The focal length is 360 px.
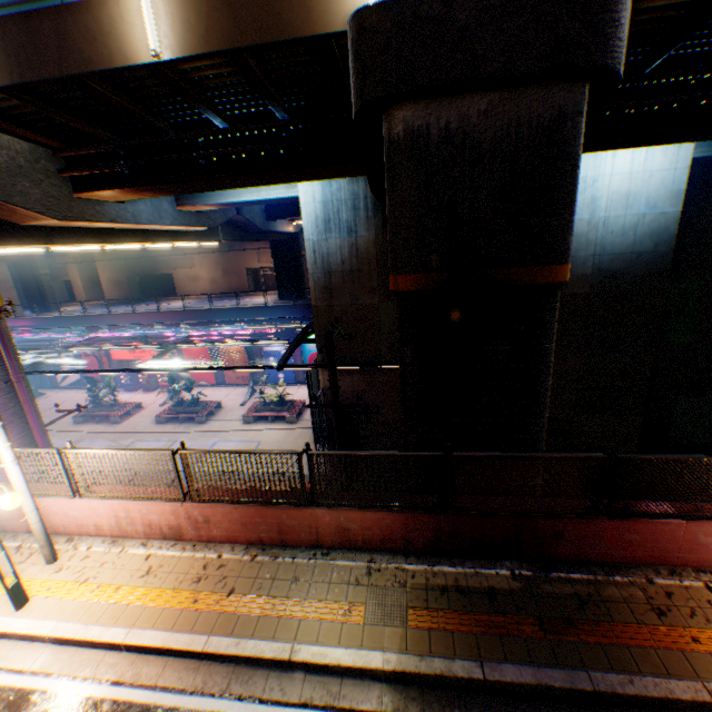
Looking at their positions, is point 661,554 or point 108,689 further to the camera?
point 661,554

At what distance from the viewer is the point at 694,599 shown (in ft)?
18.5

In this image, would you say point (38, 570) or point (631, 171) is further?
point (631, 171)

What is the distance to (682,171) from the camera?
44.4 feet

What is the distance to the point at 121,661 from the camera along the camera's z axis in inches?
219

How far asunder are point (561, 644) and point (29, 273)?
5722 centimetres

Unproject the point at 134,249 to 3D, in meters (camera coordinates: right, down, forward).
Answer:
(-32.87, -15.73, 52.72)

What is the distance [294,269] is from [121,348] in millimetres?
20553

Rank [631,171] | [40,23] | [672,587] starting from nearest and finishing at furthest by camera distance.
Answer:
[672,587], [40,23], [631,171]

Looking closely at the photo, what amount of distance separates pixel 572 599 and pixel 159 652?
6.64 m

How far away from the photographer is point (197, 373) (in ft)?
107

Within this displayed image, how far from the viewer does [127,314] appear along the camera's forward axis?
1256 inches

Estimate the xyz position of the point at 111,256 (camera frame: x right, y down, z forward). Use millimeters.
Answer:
(-35926, -14649, 52375)

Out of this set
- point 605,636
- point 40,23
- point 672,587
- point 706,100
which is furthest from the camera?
point 706,100

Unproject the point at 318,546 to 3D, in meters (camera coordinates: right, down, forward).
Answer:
(-0.74, 3.79, 7.07)

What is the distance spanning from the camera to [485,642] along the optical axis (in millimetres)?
5266

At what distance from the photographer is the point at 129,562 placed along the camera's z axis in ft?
23.4

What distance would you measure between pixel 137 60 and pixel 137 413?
27.4 m

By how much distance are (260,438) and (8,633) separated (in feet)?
56.8

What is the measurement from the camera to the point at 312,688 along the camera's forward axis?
5.04 meters

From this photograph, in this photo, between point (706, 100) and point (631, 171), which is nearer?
point (706, 100)

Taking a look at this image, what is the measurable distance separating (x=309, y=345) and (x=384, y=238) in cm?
1614

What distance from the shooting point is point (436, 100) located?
5.84 meters
